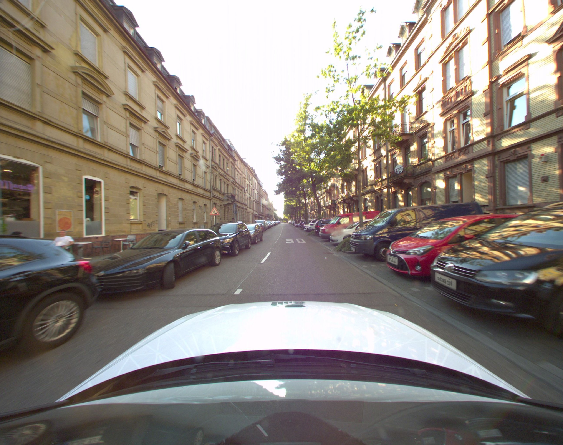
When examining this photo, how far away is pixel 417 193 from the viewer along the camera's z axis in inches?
675

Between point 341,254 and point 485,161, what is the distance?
31.2 feet

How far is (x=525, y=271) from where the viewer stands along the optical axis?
266 cm

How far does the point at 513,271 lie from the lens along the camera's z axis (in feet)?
9.19

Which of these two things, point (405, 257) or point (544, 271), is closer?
point (544, 271)

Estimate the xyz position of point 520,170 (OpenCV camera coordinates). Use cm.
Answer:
(1100, -237, 988)

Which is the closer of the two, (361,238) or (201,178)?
(361,238)

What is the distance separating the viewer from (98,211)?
13.1 meters

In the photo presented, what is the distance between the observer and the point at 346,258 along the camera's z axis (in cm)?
862

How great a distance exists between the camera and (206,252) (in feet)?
23.3

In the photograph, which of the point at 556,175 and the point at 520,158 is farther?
the point at 520,158

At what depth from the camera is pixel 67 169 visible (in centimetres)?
893

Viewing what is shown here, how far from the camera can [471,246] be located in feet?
11.9

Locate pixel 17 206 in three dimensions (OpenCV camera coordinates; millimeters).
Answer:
(-14163, -751, 11141)

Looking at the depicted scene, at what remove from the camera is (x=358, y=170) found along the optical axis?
1091cm

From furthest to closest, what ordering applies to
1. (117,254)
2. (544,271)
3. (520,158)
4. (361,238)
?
(520,158), (361,238), (117,254), (544,271)

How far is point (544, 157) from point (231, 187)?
33.8 metres

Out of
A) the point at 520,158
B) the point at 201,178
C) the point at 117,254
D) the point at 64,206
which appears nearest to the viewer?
the point at 117,254

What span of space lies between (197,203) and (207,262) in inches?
647

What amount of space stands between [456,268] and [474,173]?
1195cm

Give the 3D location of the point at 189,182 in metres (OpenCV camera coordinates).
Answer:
(-9.20, -3.66, 20.15)

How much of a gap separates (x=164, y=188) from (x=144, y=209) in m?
3.02

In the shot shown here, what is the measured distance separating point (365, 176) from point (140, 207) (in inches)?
982
